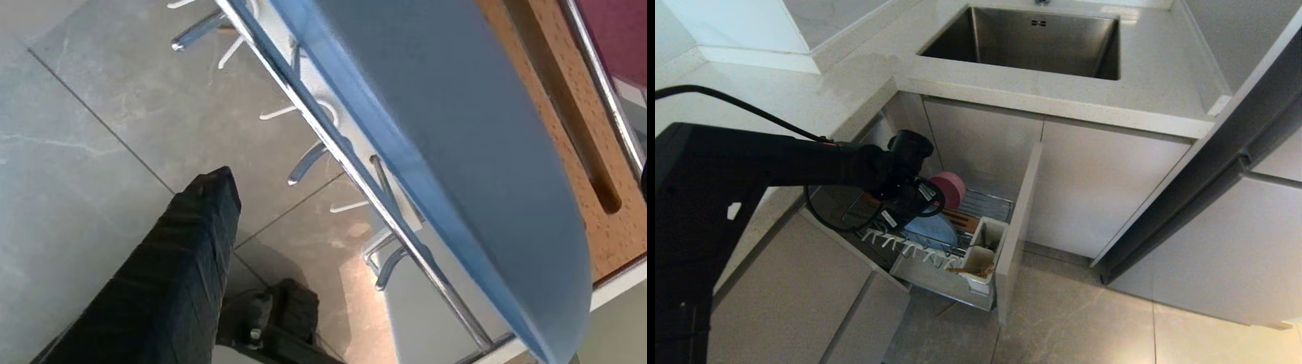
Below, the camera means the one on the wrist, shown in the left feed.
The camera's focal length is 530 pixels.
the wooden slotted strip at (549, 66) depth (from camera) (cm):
19.2
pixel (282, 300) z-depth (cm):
77.8
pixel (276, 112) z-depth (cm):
80.4
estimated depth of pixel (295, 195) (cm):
86.0
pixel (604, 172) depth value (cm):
20.5
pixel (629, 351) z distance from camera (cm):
24.9
